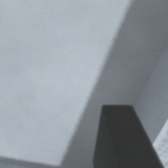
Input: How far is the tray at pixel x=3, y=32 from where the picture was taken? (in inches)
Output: Estimated at 8.6 inches.
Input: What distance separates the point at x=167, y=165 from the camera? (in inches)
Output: I'd say 12.5 inches.
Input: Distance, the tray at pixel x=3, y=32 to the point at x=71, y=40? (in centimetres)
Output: About 4.5 centimetres.
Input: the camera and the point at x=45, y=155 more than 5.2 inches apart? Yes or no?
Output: yes
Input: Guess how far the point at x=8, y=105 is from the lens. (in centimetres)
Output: Looks like 25.4 centimetres.
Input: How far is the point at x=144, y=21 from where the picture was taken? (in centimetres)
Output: It's 23.2 centimetres away.
